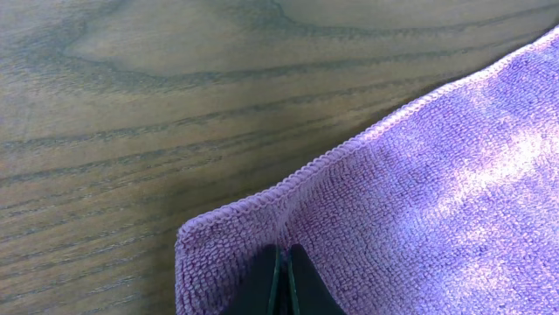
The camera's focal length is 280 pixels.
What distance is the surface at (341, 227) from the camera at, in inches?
Looks like 4.0 in.

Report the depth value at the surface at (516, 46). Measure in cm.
It's roughly 13.1 cm from the lens.

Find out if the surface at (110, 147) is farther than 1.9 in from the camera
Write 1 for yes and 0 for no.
1

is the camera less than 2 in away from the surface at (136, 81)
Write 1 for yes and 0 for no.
0

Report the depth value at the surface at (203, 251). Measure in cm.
9.3 cm or so.

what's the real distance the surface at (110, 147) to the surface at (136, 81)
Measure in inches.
That's roughly 1.1 in.

